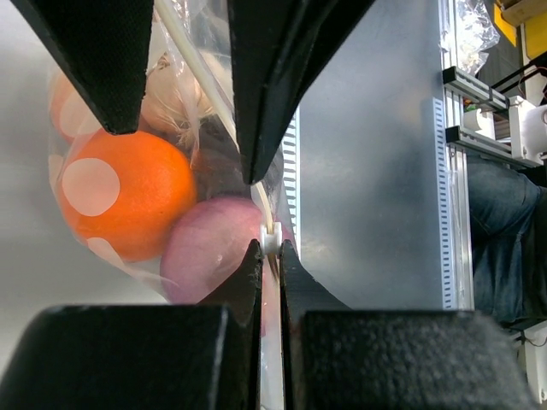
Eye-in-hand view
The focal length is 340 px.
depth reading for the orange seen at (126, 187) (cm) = 16.7
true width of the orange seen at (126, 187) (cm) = 6.2
